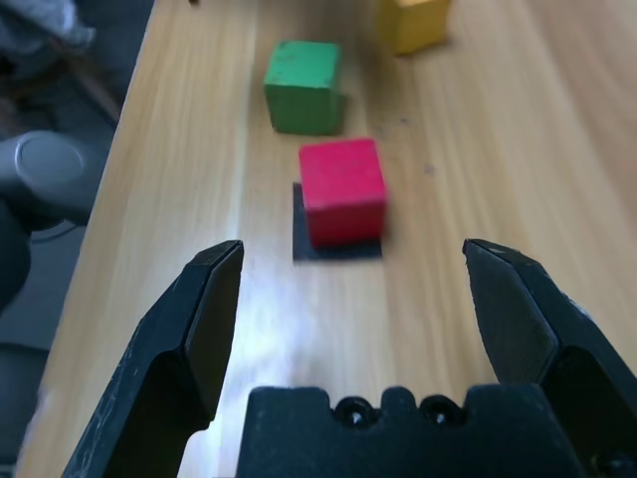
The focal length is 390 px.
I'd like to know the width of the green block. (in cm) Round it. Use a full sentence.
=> For the green block, the width is 4 cm.
